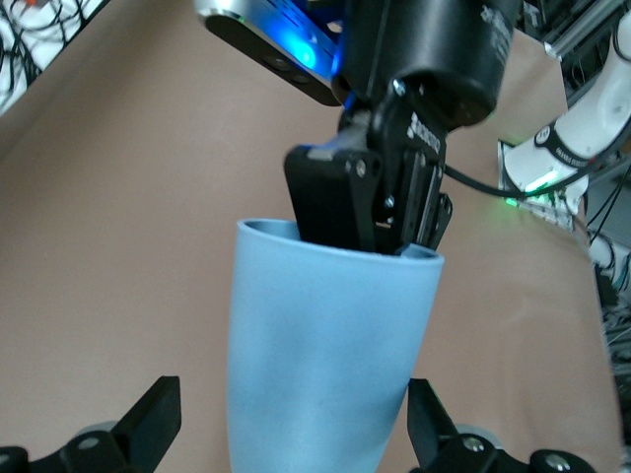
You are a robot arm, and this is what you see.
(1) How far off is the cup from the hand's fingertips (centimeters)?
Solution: 4.9
